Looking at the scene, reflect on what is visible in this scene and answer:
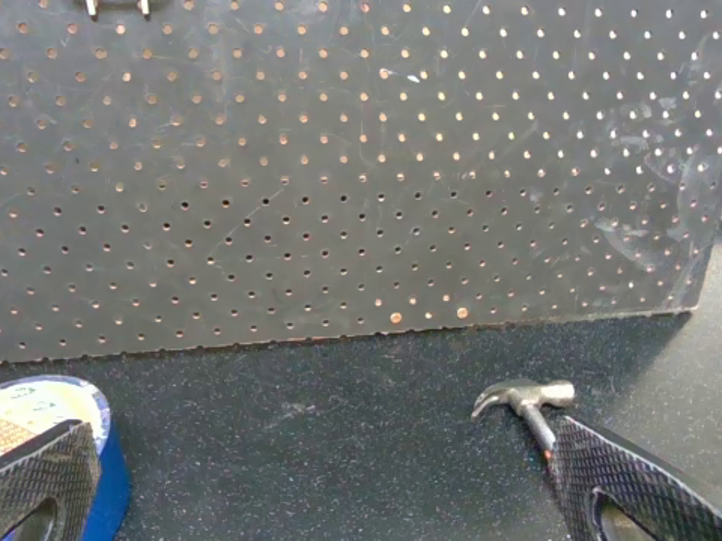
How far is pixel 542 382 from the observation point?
33.7cm

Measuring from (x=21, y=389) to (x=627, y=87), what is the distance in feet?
1.353

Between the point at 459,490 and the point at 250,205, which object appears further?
the point at 250,205

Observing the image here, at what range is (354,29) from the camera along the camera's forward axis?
0.958 ft

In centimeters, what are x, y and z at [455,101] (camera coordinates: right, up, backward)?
(6.0, 10.8, -32.1)

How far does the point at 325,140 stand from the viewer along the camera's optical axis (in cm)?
31.0

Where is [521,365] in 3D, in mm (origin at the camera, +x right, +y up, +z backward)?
(111, -67, -352)

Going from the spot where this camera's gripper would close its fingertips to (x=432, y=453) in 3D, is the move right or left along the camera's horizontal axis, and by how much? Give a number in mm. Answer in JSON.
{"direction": "right", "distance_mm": 47}

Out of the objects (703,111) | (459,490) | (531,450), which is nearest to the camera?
(459,490)

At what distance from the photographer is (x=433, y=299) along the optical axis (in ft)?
1.204

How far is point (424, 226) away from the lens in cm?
34.5

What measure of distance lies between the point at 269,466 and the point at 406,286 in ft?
0.516

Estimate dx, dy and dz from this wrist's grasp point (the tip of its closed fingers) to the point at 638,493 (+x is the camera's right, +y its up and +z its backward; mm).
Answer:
(48, -2, 23)

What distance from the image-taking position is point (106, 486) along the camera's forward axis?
213 millimetres

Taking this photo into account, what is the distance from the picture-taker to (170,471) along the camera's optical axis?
0.256 m

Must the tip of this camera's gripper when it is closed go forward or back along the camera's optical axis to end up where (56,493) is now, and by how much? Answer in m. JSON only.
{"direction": "back", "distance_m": 0.021}

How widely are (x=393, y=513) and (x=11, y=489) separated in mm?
211

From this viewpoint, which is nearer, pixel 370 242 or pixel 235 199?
pixel 235 199

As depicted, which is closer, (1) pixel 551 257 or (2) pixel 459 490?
(2) pixel 459 490

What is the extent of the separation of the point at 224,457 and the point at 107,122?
0.673 ft

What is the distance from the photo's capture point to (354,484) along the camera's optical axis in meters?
0.259

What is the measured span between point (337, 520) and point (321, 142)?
0.216 meters

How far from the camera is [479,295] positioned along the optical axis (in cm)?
37.4

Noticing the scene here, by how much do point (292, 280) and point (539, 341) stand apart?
190 millimetres

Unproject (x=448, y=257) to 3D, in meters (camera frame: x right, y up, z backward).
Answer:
(0.062, 0.009, -0.358)

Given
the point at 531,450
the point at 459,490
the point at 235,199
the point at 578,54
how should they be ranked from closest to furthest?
the point at 459,490
the point at 531,450
the point at 235,199
the point at 578,54

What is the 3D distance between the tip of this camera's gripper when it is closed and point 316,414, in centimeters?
20.9
